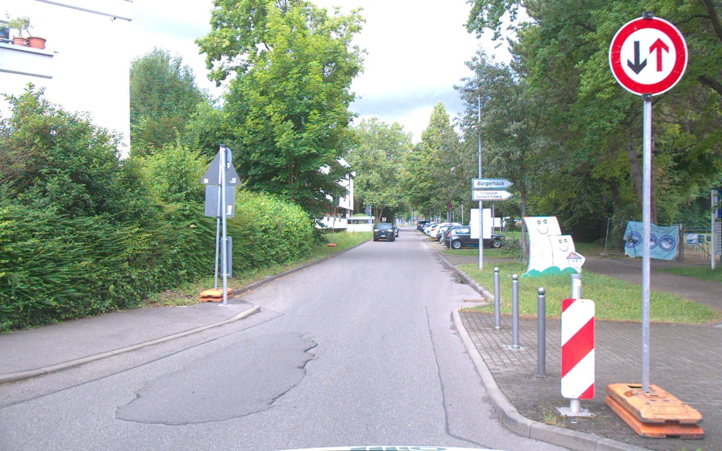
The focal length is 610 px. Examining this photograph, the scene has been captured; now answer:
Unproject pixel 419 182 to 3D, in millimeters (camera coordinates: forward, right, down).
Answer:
(60510, 5211, -3788)

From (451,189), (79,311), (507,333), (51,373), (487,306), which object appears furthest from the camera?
(451,189)

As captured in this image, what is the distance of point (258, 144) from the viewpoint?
2769 cm

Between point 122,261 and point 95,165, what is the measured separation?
5.38 ft

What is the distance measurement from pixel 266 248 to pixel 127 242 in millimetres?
7736

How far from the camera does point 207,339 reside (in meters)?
8.61

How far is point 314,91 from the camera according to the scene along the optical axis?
26565mm

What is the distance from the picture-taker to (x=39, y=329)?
8821mm

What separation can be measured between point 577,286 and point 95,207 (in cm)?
1121

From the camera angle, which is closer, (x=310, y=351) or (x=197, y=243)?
(x=310, y=351)

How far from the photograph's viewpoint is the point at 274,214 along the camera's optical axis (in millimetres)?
19897

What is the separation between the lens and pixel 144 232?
1117 centimetres

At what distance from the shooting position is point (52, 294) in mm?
9021

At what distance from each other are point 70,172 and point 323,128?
56.6ft

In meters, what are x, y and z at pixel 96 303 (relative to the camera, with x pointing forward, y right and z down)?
(10.04, -4.47, 1.29)

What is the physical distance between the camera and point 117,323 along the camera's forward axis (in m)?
9.64

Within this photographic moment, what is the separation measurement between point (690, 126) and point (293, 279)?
2516 centimetres

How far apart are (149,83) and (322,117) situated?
385 inches

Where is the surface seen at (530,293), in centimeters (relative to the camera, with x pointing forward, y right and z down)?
(1353, 365, 153)

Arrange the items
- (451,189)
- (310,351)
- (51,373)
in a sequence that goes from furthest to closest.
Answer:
(451,189)
(310,351)
(51,373)

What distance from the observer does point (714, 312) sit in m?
12.0

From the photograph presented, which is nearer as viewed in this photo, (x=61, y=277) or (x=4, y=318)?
(x=4, y=318)

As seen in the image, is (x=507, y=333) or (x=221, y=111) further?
(x=221, y=111)
